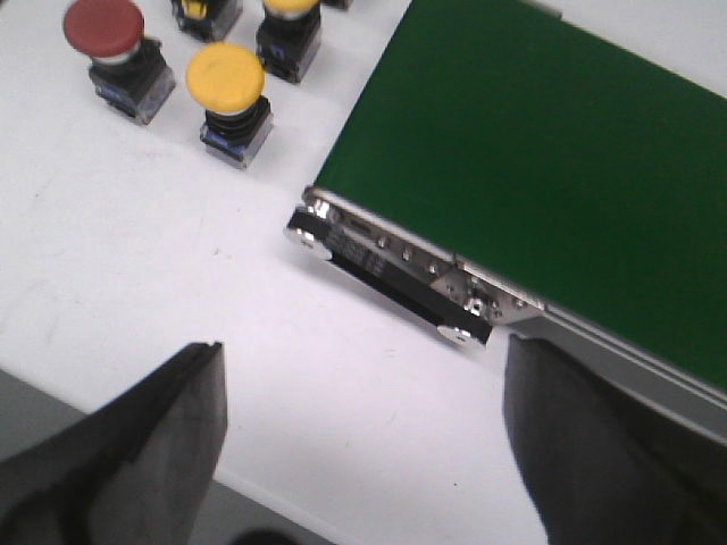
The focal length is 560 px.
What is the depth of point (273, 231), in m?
0.336
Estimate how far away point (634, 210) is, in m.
0.290
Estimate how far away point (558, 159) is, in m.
0.292
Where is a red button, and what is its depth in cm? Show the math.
Position in the image: (102, 28)
Opposite edges: (64, 28), (142, 28)
Size in pixels = 142 − 64 = 78 px
Real size ≈ 3.7 cm
Distance from the camera = focal length × real size / size in pixels = 560 × 3.7 / 78 = 26.6 cm
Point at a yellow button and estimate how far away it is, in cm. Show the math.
Position in the image: (225, 74)
Opposite edges: (186, 77), (264, 77)
Size in pixels = 264 − 186 = 78 px
Real size ≈ 3.7 cm
Distance from the camera = focal length × real size / size in pixels = 560 × 3.7 / 78 = 26.6 cm
